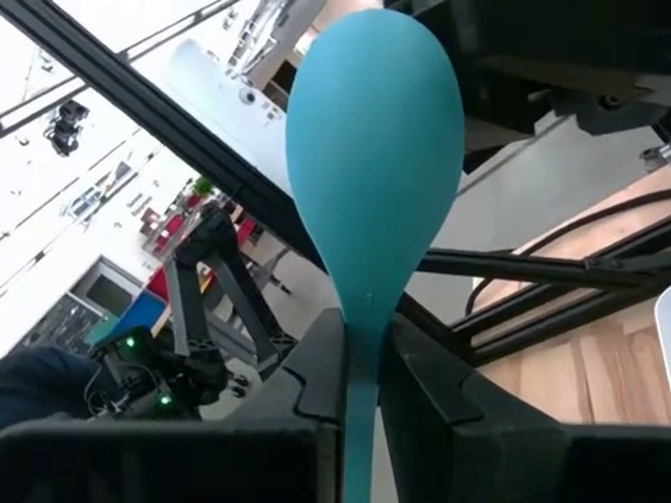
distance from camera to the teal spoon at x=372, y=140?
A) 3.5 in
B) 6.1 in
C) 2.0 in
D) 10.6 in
A) 3.5 in
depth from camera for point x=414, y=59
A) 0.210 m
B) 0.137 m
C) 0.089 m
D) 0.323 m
C) 0.089 m
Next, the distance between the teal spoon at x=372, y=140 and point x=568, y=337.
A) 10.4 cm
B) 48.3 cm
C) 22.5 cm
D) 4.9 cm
B) 48.3 cm
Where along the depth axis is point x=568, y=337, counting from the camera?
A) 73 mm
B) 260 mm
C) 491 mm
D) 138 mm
C) 491 mm
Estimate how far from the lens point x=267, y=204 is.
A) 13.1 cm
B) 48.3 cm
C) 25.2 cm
B) 48.3 cm
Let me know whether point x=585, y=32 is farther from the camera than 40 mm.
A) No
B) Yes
B) Yes
